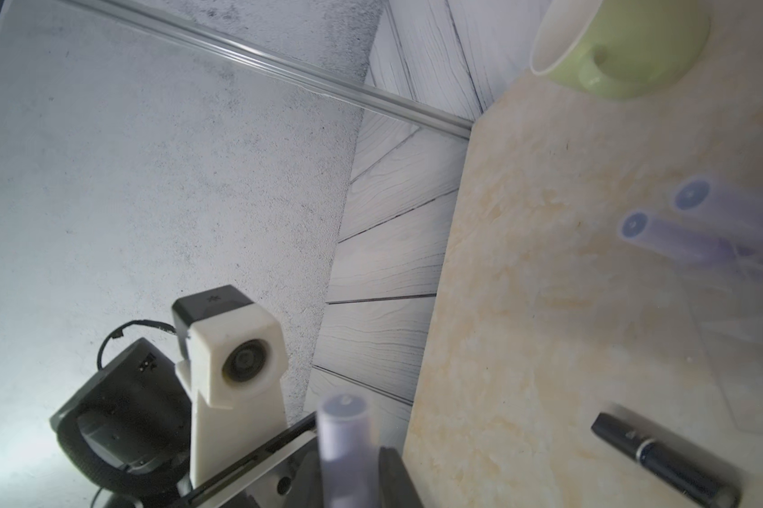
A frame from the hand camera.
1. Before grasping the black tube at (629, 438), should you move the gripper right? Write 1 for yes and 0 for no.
1
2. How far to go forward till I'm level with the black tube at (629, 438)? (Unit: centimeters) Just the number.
8.0
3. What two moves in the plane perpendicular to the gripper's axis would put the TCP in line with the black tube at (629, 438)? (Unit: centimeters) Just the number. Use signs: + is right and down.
[19.2, 9.2]
